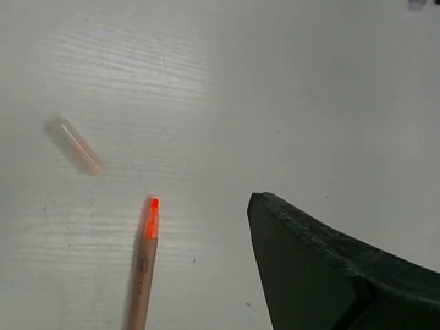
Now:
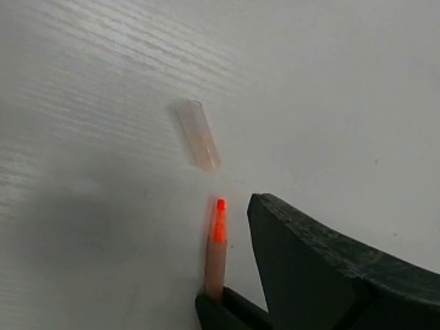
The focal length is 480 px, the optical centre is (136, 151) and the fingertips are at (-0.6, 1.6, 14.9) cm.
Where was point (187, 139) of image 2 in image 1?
[69, 151]
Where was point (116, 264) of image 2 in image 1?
[35, 278]
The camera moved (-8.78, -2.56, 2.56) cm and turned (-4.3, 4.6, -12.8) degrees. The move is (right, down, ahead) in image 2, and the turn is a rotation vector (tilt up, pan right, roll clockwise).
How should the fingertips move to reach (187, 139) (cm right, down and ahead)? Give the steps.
In image 1: (69, 151)
Lens distortion: small
With the camera's turn undone = (69, 151) rotated by (4.3, -4.6, 12.8) degrees = (35, 95)
Parallax in x = 35 - 187 = -152 px
Pixels from centre = 35 - 136 = -101 px
Depth = (focal length * move right - pixels from centre * move ahead) / parallax = (480 * (-8.78) - (-101) * 2.56) / (-152) = (-4214.4 - (-258.56)) / (-152) = -3955.84 / (-152) = 26.0 cm
Right of the camera = (x - centre x) * depth / focal length = (187 - 136) * 26.0 / 480 = 2.8 cm
Down from the camera = (y - centre y) * depth / focal length = (139 - 151) * 26.0 / 480 = -0.7 cm
From the fingertips = (right, down, depth) - fingertips = (2.8, -0.7, 26.0) - (-0.6, 1.6, 14.9) = (3.4, -2.3, 11.1) cm
Is that point where the fingertips would close? no
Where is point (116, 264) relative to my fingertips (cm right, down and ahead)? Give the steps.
In image 1: (35, 278)
Lens distortion: small
With the camera's turn undone = (35, 278) rotated by (4.3, -4.6, 12.8) degrees = (-26, 213)
Parallax in x = -26 - 116 = -142 px
Pixels from centre = -26 - 136 = -162 px
Depth = (focal length * move right - pixels from centre * move ahead) / parallax = (480 * (-8.78) - (-162) * 2.56) / (-142) = (-4214.4 - (-414.72)) / (-142) = -3799.68 / (-142) = 26.8 cm
Right of the camera = (x - centre x) * depth / focal length = (116 - 136) * 26.8 / 480 = -1.1 cm
Down from the camera = (y - centre y) * depth / focal length = (264 - 151) * 26.8 / 480 = 6.3 cm
From the fingertips = (right, down, depth) - fingertips = (-1.1, 6.3, 26.8) - (-0.6, 1.6, 14.9) = (-0.5, 4.7, 11.9) cm
Is that point where the fingertips would close? no
